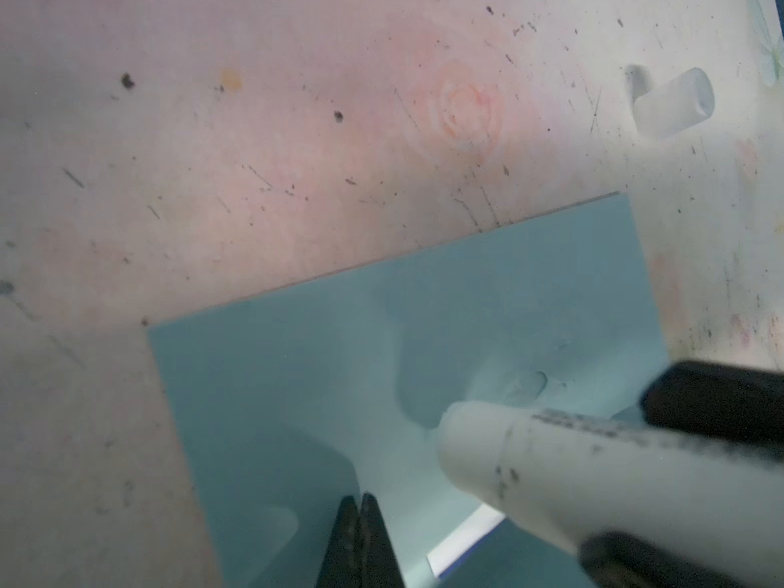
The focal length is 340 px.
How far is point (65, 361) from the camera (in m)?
0.075
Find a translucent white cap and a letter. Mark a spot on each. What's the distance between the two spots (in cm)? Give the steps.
Translucent white cap: at (674, 103), depth: about 17.6 cm
Letter: at (463, 544), depth: about 11.5 cm
Difference in the image plane: about 21.8 cm
Depth difference = 17.6 - 11.5 = 6.1 cm
Distance = sqrt(difference in the image plane^2 + depth difference^2) = sqrt(21.8^2 + 6.1^2) = 22.6 cm
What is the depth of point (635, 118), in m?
0.188
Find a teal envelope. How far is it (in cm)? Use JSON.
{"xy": [408, 325], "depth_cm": 11.2}
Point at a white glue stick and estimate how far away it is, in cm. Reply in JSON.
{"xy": [564, 470], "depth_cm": 6.1}
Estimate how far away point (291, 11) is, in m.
0.105
